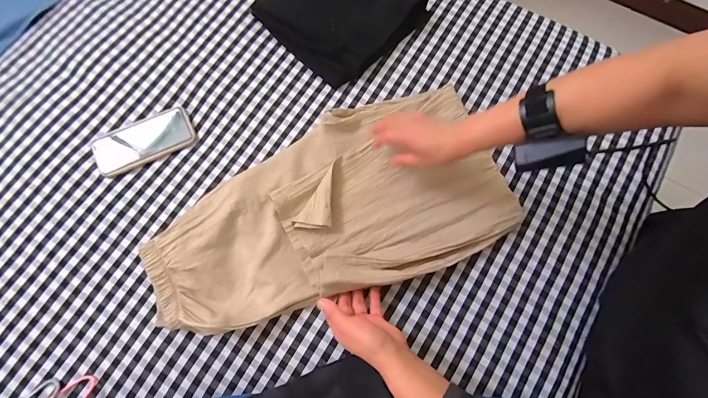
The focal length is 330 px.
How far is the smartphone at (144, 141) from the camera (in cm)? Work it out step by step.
Edge pixels: (94, 160), (190, 121)
Real size across the view ≈ 18.6 cm
Apparent size = sqrt((190 - 94)^2 + (160 - 121)^2) = 104 px
Depth = focal length * real size / apparent size = 330 * 18.6 / 104 = 59.0 cm
